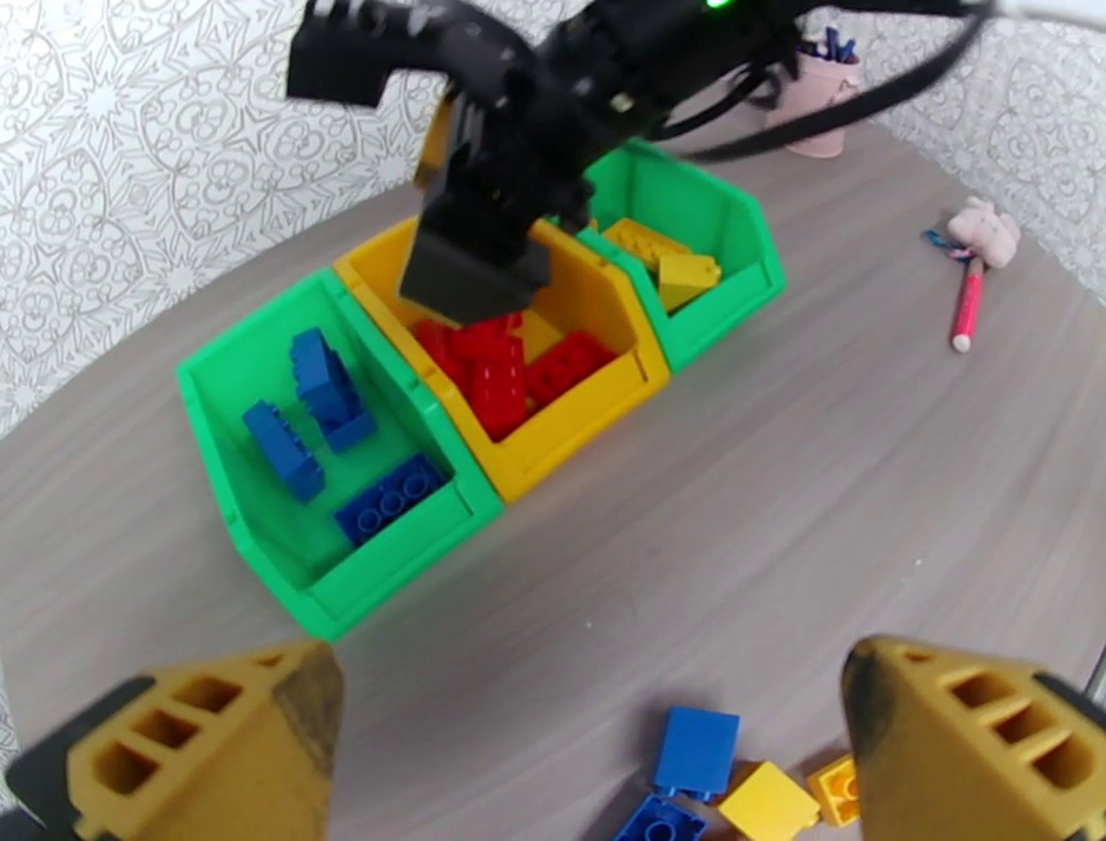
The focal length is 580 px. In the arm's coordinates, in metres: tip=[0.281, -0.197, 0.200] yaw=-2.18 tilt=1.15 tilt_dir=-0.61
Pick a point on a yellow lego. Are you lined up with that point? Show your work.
Yellow lego: at (769, 807)
Spot straight below the gripper: (584, 750)
Error right in the image ≈ 0.080 m
Error up in the image ≈ -0.037 m
Image right, in the arm's axes = (cos(yaw), sin(yaw)) = (cos(-2.18), sin(-2.18)) = (-0.572, -0.820)
Image up, in the arm's axes = (-sin(yaw), cos(yaw)) = (0.820, -0.572)
Move = error right × image right + error up × image up = 0.080 × (-0.572, -0.820) + (-0.037) × (0.820, -0.572) = (-0.076, -0.044) m
Target = tip + move = (0.281, -0.197) + (-0.076, -0.044) = (0.205, -0.241) m
Length of the move = √((-0.076)² + (-0.044)²) = 0.088 m
Lined up (within 0.02 m)? 0.088 ≥ 0.02, so no
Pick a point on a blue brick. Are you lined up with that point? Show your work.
Blue brick: at (382, 504)
Spot straight below the gripper: (584, 750)
Error right in the image ≈ -0.107 m
Error up in the image ≈ 0.123 m
Image right, in the arm's axes = (cos(yaw), sin(yaw)) = (cos(-2.18), sin(-2.18)) = (-0.572, -0.820)
Image up, in the arm's axes = (-sin(yaw), cos(yaw)) = (0.820, -0.572)
Move = error right × image right + error up × image up = -0.107 × (-0.572, -0.820) + 0.123 × (0.820, -0.572) = (0.162, 0.017) m
Target = tip + move = (0.281, -0.197) + (0.162, 0.017) = (0.443, -0.180) m
Length of the move = √(0.162² + 0.017²) = 0.163 m
Lined up (within 0.02 m)? 0.163 ≥ 0.02, so no
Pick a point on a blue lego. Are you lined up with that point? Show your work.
Blue lego: at (293, 462)
Spot straight below the gripper: (584, 750)
Error right in the image ≈ -0.164 m
Error up in the image ≈ 0.142 m
Image right, in the arm's axes = (cos(yaw), sin(yaw)) = (cos(-2.18), sin(-2.18)) = (-0.572, -0.820)
Image up, in the arm's axes = (-sin(yaw), cos(yaw)) = (0.820, -0.572)
Move = error right × image right + error up × image up = -0.164 × (-0.572, -0.820) + 0.142 × (0.820, -0.572) = (0.210, 0.053) m
Target = tip + move = (0.281, -0.197) + (0.210, 0.053) = (0.491, -0.144) m
Length of the move = √(0.210² + 0.053²) = 0.217 m
Lined up (within 0.02 m)? 0.217 ≥ 0.02, so no
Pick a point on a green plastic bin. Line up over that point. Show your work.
Green plastic bin: at (328, 583)
Spot straight below the gripper: (584, 750)
Error right in the image ≈ -0.121 m
Error up in the image ≈ 0.069 m
Image right, in the arm's axes = (cos(yaw), sin(yaw)) = (cos(-2.18), sin(-2.18)) = (-0.572, -0.820)
Image up, in the arm's axes = (-sin(yaw), cos(yaw)) = (0.820, -0.572)
Move = error right × image right + error up × image up = -0.121 × (-0.572, -0.820) + 0.069 × (0.820, -0.572) = (0.126, 0.060) m
Target = tip + move = (0.281, -0.197) + (0.126, 0.060) = (0.407, -0.137) m
Length of the move = √(0.126² + 0.060²) = 0.140 m
Lined up already (within 0.02 m)? 0.140 ≥ 0.02, so no
